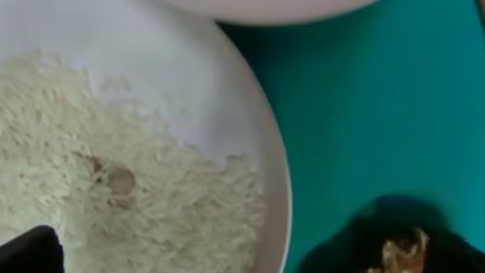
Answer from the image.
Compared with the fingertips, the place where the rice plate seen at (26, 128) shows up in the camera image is higher.
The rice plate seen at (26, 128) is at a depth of 163 millimetres.
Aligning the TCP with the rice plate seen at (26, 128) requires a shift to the left.
